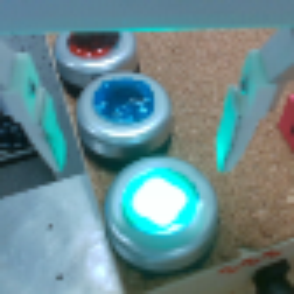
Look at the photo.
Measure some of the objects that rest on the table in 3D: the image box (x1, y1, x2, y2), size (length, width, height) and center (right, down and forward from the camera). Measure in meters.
- round silver push light: [105, 158, 217, 273], [0.065, 0.064, 0.038], [0.008, 0.043, 0.224] m
- round silver push light: [77, 74, 172, 161], [0.063, 0.059, 0.044], [-0.015, -0.018, 0.266] m

